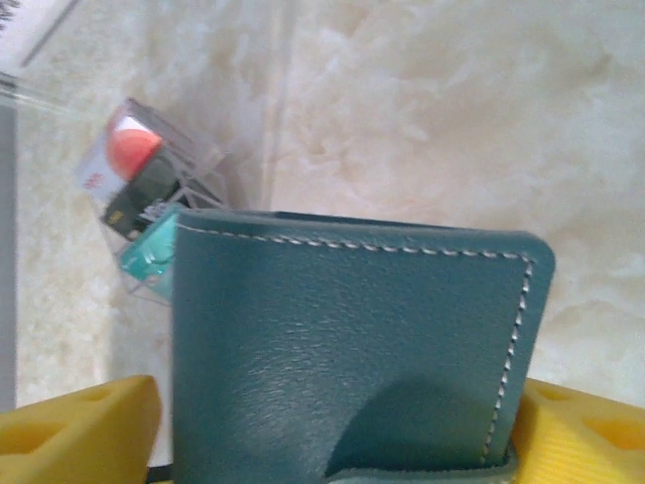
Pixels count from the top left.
The surface at x=207, y=58 lies at roughly 34.0 cm from the camera.
The Euclidean distance from the surface at x=207, y=58 to the surface at x=300, y=118 measures 13.1 cm.
In this image, the depth of the surface at x=469, y=169 is roughly 20.3 cm.
